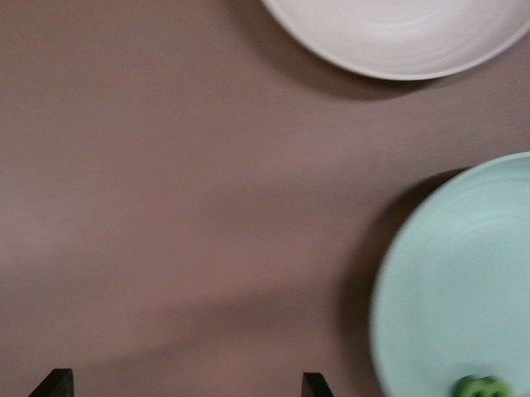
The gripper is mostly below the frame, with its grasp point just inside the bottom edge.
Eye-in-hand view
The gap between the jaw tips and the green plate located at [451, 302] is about 0.191 m.
